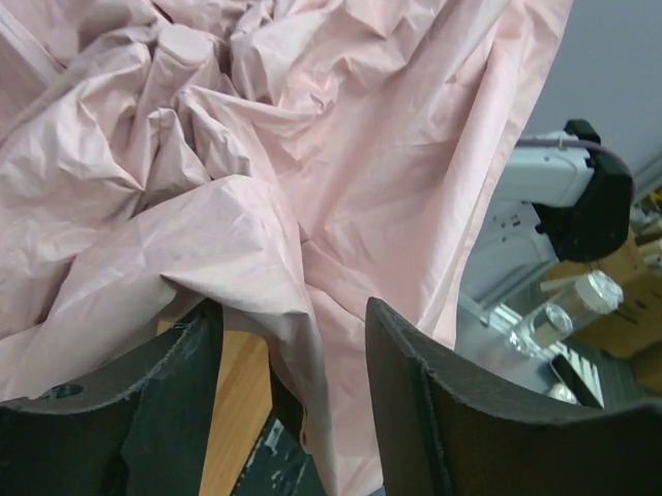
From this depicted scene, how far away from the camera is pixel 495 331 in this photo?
905 millimetres

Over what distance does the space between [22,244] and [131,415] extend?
10.0cm

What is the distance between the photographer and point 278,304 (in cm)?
11.8

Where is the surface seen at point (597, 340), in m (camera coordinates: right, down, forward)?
(1.549, 0.542, 2.707)

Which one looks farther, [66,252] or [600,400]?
[600,400]

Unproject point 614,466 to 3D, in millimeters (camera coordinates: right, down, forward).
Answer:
(25, 19, 41)

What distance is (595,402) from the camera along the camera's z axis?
88.2cm

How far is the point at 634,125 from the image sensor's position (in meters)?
0.685

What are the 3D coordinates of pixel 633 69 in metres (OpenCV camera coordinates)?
(0.415, -0.246, 0.645)

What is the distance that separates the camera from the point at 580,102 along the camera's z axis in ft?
2.243

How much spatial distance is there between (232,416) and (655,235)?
2671 mm

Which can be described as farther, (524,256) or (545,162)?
(524,256)

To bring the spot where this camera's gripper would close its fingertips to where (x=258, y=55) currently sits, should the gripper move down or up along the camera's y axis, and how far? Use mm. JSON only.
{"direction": "up", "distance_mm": 96}

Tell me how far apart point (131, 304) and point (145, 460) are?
0.054 meters

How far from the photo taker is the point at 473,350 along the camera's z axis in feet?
2.735

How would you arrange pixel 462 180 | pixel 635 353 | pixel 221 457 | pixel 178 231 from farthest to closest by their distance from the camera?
pixel 635 353
pixel 221 457
pixel 462 180
pixel 178 231

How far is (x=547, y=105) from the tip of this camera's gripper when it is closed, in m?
0.686

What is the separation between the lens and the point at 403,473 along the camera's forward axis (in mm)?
99

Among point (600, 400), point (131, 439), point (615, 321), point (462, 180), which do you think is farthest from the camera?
point (615, 321)

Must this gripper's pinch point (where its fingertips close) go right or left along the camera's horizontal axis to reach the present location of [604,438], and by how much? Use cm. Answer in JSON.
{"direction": "right", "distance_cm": 3.8}

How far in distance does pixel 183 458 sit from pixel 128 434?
3.7 cm

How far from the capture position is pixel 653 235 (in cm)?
247.0

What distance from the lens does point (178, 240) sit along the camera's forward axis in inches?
4.83

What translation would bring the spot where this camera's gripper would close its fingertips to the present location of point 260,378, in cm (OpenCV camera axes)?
(-8.1, 15.3, 43.1)

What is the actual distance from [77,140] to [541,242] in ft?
1.588

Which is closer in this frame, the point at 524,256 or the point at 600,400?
the point at 524,256

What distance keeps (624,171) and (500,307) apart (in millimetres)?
568
